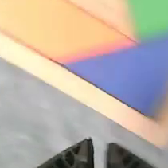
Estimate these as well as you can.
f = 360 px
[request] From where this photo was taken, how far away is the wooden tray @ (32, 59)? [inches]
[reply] 6.5 inches
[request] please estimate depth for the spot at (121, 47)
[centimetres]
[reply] 16.3 centimetres
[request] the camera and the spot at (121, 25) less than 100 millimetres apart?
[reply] No
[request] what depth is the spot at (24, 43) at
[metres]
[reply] 0.164 metres
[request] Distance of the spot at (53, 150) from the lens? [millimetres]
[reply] 176 millimetres
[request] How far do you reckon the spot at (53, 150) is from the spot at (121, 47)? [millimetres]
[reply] 59 millimetres
